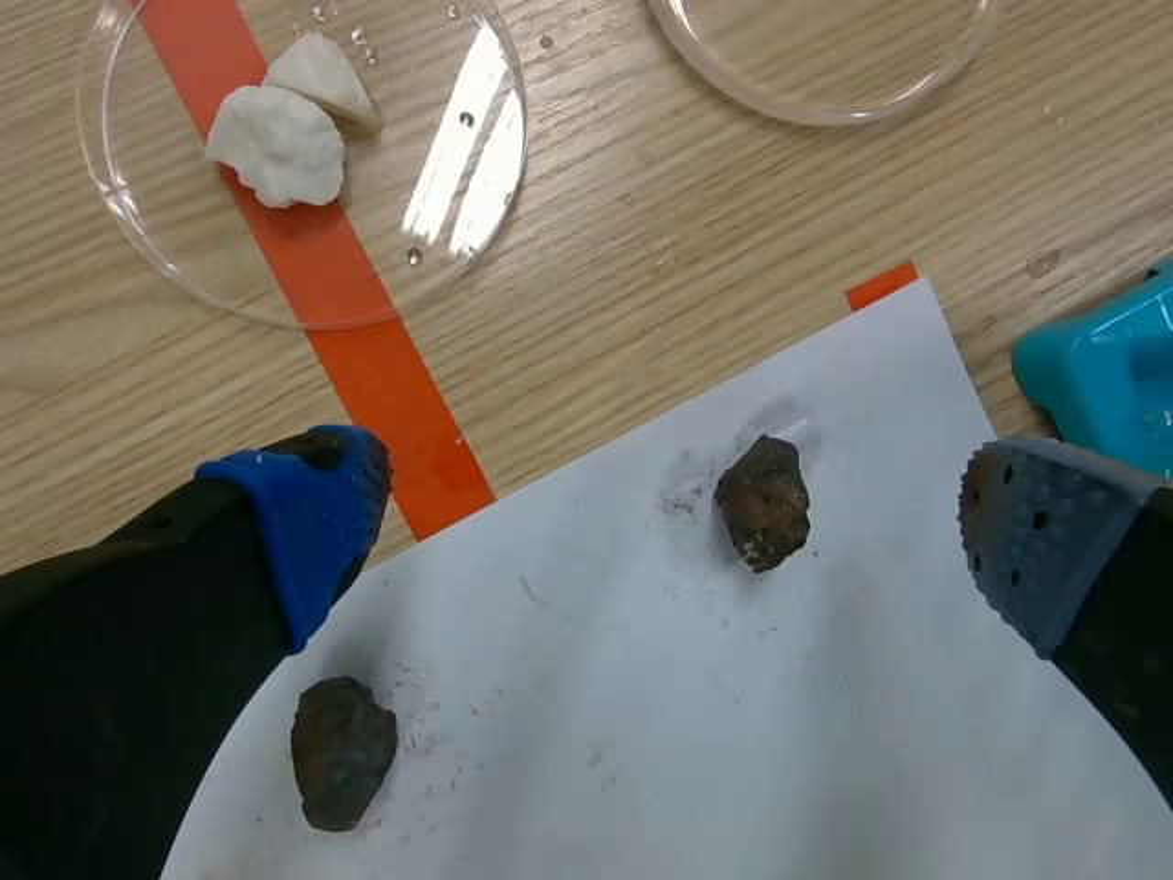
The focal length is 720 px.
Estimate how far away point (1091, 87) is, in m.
0.18
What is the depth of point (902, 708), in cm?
17.3
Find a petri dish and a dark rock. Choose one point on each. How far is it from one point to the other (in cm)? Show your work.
Petri dish: pixel (184, 239), depth: about 15.6 cm
Dark rock: pixel (761, 499), depth: about 15.2 cm
Difference in the image plane: about 13.7 cm
Depth difference = 15.6 - 15.2 = 0.4 cm
Distance = sqrt(difference in the image plane^2 + depth difference^2) = sqrt(13.7^2 + 0.4^2) = 13.7 cm
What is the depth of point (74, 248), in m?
0.15
